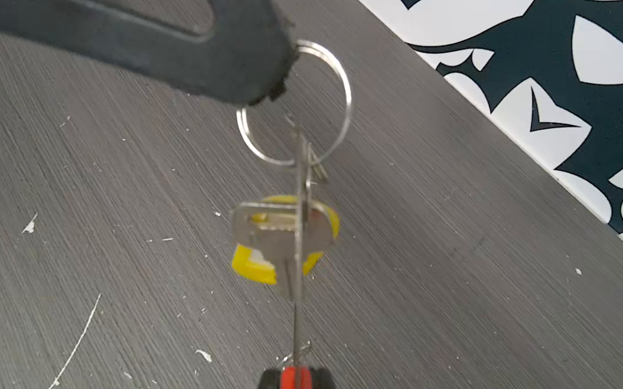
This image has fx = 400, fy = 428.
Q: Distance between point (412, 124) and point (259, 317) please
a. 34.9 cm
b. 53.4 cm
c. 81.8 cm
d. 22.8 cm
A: a
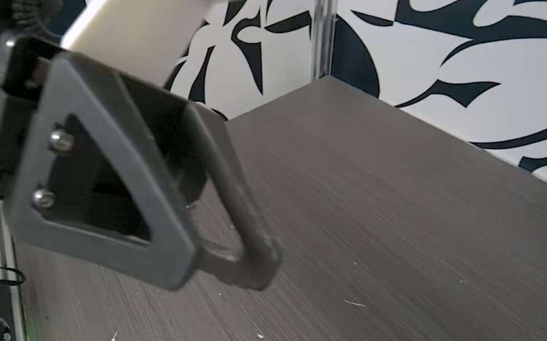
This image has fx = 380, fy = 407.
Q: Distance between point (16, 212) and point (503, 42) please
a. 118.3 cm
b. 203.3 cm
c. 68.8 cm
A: c
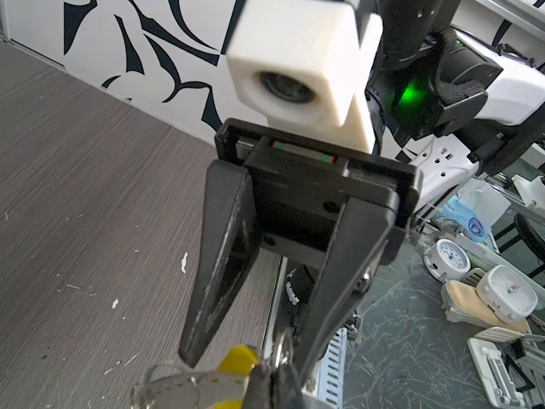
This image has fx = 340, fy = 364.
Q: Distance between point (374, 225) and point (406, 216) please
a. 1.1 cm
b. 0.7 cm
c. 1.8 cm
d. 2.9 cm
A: d
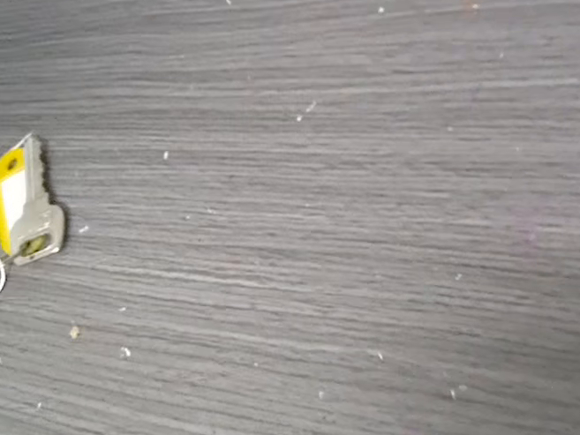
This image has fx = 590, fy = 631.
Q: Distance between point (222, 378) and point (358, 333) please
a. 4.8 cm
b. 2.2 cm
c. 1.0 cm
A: a
